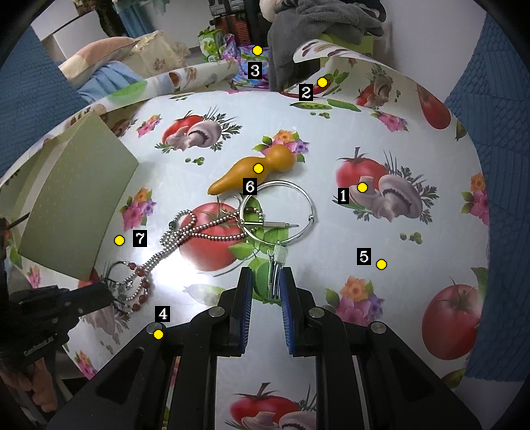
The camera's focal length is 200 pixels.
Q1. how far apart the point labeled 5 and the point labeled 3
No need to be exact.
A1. around 144 centimetres

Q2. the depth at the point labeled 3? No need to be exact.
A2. around 99 centimetres

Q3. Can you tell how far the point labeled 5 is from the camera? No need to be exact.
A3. around 15 centimetres

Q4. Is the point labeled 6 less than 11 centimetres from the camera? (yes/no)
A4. no

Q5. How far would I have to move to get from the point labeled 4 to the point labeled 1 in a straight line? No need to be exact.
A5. around 20 centimetres

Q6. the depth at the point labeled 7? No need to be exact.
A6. around 19 centimetres

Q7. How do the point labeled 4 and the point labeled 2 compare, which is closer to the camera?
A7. the point labeled 4

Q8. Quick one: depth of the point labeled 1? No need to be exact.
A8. around 19 centimetres

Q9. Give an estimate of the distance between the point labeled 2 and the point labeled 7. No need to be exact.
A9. around 56 centimetres

